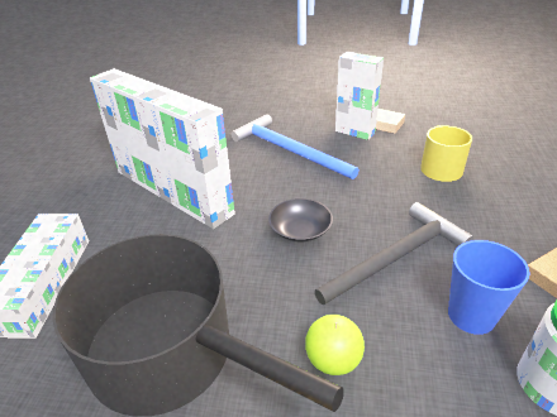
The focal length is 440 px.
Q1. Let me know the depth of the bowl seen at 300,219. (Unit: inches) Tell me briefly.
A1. Somewhere near 31.0in.

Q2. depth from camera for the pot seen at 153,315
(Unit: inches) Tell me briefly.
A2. About 24.8in from the camera.

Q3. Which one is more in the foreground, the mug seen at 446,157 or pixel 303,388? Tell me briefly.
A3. Pixel 303,388, I think.

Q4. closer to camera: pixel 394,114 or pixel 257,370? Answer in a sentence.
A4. Pretty sure it's pixel 257,370.

